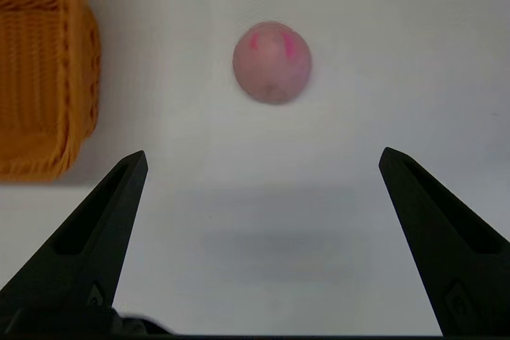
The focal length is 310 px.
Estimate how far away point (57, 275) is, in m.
0.070
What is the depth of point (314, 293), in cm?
29.5
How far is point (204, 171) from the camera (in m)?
0.298
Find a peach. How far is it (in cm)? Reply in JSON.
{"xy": [272, 61], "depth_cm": 24.6}
